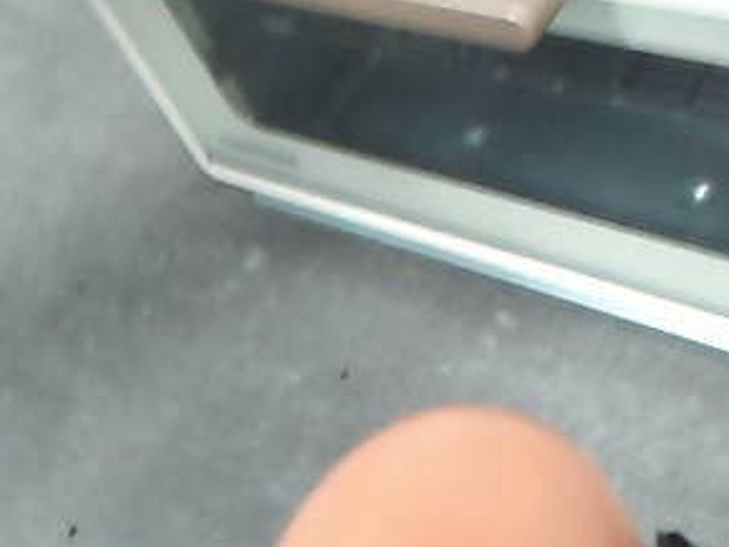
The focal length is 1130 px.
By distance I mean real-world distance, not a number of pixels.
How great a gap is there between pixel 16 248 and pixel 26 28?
0.166m

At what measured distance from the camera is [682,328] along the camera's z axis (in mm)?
397

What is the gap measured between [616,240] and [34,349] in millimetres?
277

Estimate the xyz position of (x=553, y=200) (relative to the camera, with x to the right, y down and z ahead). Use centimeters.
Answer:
(6.6, -2.6, 39.4)

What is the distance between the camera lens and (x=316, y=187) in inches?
18.57

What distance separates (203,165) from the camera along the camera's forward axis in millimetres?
508

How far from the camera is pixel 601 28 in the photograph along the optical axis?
295 mm

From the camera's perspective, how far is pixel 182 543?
0.439 meters

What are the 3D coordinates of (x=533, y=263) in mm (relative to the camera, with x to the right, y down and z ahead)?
(63, -4, 422)

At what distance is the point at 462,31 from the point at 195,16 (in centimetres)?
17.2

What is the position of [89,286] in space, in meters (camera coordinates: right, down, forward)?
(-0.126, 0.006, 0.535)

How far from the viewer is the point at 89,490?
1.534 feet

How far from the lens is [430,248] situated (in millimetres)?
457

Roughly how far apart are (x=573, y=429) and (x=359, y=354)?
98 millimetres

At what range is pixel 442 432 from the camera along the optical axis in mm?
115

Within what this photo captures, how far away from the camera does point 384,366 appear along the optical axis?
458 millimetres
